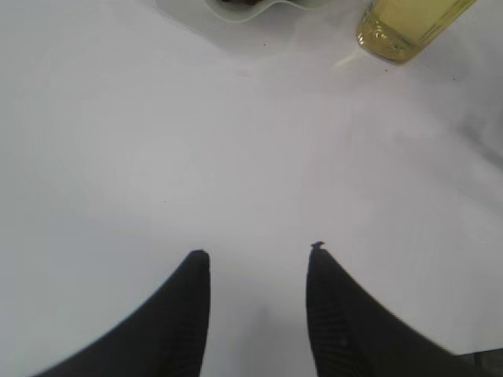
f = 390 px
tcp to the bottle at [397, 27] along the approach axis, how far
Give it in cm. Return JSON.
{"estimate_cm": 25.3}

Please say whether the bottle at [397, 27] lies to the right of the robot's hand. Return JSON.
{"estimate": true}

